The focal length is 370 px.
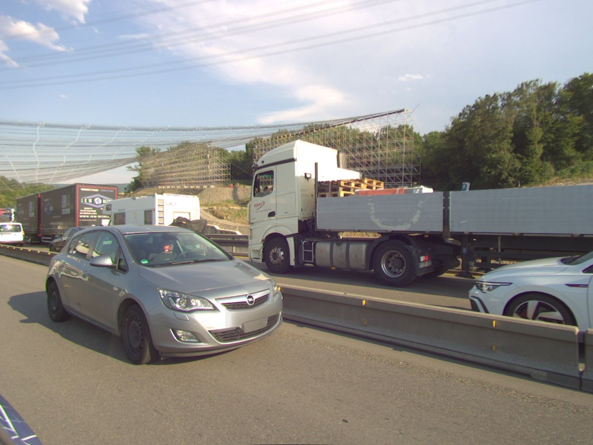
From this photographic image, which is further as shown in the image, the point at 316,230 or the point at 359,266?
the point at 316,230

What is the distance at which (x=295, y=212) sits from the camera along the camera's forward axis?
10.2 metres

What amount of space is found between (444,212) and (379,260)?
1.80 meters

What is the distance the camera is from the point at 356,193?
9907 millimetres

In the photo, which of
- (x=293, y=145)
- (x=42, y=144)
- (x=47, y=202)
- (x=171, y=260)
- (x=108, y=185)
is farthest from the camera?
(x=42, y=144)

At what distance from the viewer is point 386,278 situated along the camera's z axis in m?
8.44

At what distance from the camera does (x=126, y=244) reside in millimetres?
6439

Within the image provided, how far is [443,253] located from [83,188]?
22.0m

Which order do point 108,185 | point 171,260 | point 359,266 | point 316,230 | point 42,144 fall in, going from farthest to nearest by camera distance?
point 42,144 > point 108,185 > point 316,230 > point 359,266 > point 171,260

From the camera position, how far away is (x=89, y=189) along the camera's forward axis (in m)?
23.0

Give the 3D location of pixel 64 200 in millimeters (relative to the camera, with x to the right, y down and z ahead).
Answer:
(-15033, -1409, 23817)

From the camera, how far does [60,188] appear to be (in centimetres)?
2448

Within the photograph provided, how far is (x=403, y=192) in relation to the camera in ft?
28.4

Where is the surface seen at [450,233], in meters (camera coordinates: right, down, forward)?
(3.15, 0.22, 7.58)

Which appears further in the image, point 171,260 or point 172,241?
point 172,241

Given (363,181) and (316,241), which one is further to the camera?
(363,181)

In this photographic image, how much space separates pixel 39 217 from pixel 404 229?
97.1ft

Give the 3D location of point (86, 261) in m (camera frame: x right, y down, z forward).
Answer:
(-2.82, 0.51, 4.95)

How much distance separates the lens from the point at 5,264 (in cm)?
1513

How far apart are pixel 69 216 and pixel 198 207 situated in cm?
1112

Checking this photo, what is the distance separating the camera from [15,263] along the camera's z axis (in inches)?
601

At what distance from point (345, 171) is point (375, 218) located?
9.27ft

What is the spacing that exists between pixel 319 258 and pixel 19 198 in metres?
33.6
